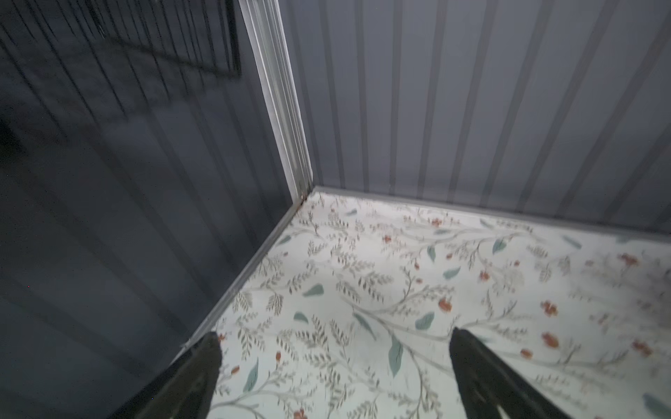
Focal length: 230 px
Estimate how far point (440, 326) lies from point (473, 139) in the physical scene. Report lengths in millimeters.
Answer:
Around 276 mm.
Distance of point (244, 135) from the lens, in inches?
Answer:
Around 15.7 in.
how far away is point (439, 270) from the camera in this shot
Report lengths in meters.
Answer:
Around 0.336 m.
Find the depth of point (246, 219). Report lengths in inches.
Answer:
Around 17.0 in.
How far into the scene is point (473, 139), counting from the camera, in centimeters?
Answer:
Around 38.3 cm.
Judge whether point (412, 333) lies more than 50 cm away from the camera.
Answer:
No.
